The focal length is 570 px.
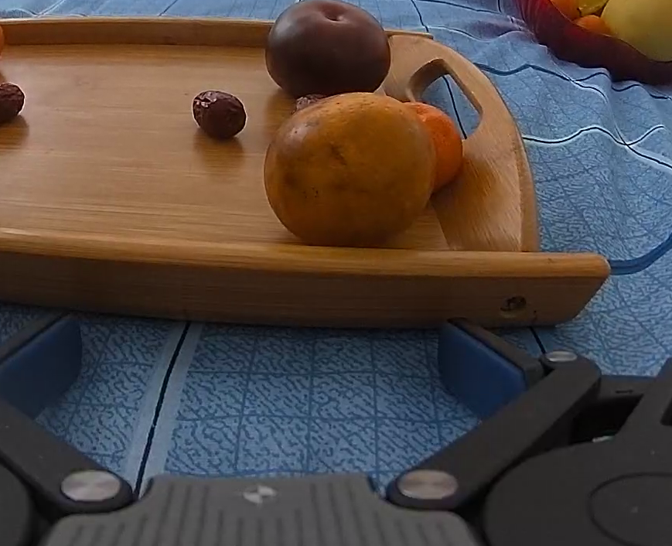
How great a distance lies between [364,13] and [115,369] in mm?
215

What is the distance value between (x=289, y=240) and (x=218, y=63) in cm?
17.6

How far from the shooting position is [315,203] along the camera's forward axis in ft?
0.526

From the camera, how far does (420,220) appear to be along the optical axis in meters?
0.208

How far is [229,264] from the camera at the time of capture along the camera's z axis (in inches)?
5.91

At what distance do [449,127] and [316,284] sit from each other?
0.290 feet

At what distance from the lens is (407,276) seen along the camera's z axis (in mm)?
157

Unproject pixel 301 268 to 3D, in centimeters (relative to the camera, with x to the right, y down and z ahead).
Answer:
(-0.9, -0.1, 15.3)

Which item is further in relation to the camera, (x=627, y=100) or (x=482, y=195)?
(x=627, y=100)

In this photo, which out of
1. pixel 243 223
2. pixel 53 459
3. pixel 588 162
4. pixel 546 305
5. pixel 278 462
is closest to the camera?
pixel 53 459

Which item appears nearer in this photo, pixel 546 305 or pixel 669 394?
pixel 669 394

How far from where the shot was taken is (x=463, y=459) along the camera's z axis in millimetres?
68

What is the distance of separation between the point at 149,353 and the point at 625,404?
118mm

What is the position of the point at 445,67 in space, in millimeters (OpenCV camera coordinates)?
(58, -104, 282)

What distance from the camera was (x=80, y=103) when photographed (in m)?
0.258

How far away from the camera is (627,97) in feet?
1.178

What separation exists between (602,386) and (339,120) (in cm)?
10.4

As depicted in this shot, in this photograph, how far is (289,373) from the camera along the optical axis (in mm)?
154

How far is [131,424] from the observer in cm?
13.1

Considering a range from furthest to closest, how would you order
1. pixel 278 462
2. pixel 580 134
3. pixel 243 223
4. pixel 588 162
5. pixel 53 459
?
1. pixel 580 134
2. pixel 588 162
3. pixel 243 223
4. pixel 278 462
5. pixel 53 459

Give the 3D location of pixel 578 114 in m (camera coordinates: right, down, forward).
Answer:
(0.143, -0.086, 0.307)

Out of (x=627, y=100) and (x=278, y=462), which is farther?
(x=627, y=100)
